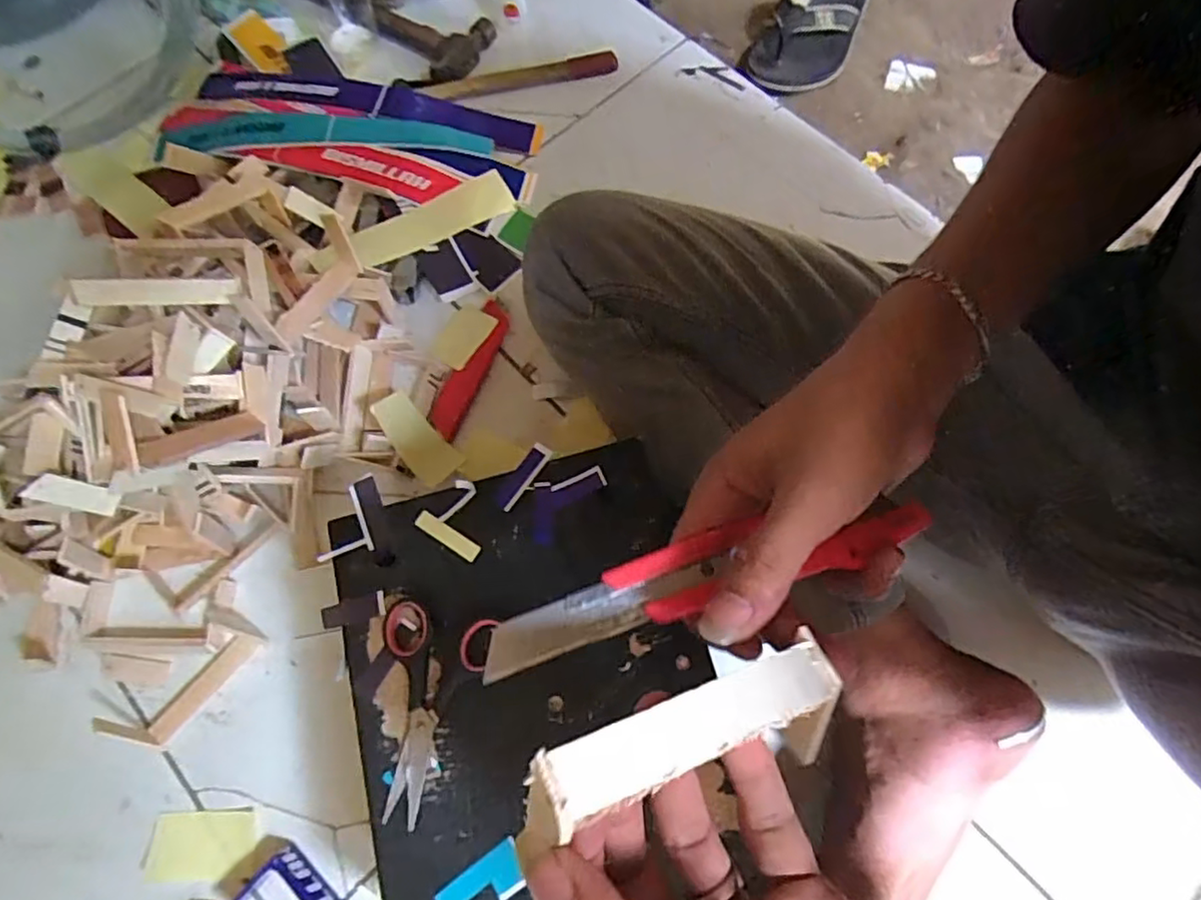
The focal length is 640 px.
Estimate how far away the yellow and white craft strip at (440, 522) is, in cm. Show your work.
Edge pixels: (421, 511), (480, 551)
Real span across the line of sight ~ 4.3 cm
Span in pixels = sqrt((480 - 421)**2 + (551 - 511)**2) = 71 px
Distance from the camera = focal length * real span / span in pixels = 640 * 4.3 / 71 = 38.8 cm
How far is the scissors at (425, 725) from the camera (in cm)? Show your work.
Edge pixels: (486, 619), (409, 832)
Real span across the line of sight ~ 12.6 cm
Span in pixels = sqrt((486 - 409)**2 + (832 - 619)**2) = 226 px
Distance from the camera = focal length * real span / span in pixels = 640 * 12.6 / 226 = 35.7 cm
